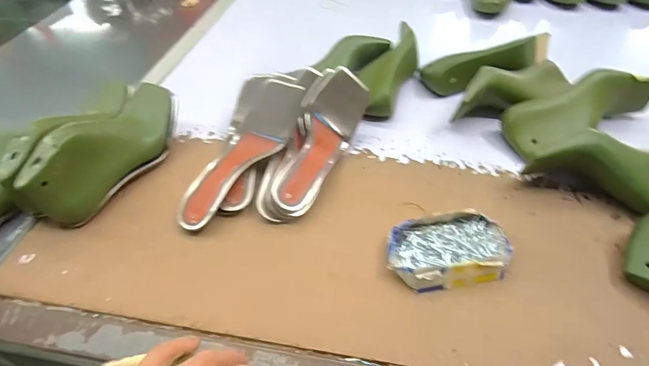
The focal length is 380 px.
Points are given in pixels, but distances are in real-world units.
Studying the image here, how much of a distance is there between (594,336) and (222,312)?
1.215 ft

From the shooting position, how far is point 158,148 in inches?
21.65

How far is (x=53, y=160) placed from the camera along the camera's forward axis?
1.470ft

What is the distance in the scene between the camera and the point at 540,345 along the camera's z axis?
354 mm

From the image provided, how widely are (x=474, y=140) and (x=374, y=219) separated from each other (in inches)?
8.56

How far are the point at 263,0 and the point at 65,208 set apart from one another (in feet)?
2.422

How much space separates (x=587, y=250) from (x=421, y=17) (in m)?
0.749

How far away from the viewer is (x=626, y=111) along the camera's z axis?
0.559 meters

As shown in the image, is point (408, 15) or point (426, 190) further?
point (408, 15)

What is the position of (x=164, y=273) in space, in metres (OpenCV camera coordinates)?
(-0.181, 0.103, 0.438)

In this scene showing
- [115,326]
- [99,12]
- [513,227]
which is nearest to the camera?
[115,326]

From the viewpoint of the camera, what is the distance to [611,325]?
0.359 metres

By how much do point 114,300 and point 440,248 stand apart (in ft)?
1.186

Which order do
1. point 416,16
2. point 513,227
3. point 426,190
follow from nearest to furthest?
point 513,227 → point 426,190 → point 416,16

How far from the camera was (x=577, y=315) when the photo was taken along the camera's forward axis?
1.207 feet

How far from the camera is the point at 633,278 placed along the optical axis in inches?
14.98

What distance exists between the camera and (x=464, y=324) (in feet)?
1.219

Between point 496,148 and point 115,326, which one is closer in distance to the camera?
point 115,326

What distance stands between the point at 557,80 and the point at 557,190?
19.9 centimetres

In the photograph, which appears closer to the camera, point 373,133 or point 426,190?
point 426,190

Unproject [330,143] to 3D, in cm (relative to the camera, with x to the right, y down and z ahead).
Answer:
(1.0, -5.7, 54.7)

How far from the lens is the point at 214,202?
472 mm

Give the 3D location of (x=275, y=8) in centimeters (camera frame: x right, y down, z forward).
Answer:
(-12.4, -44.7, 98.9)
